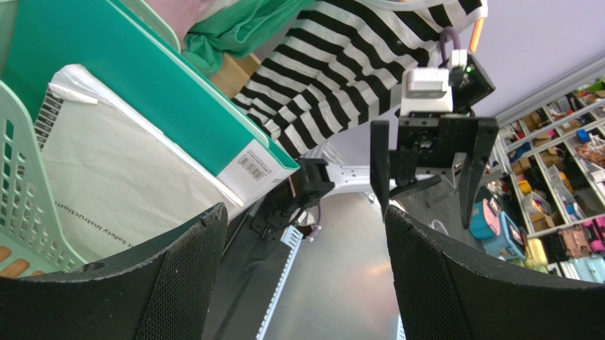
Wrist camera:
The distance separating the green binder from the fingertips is 23.1 centimeters.
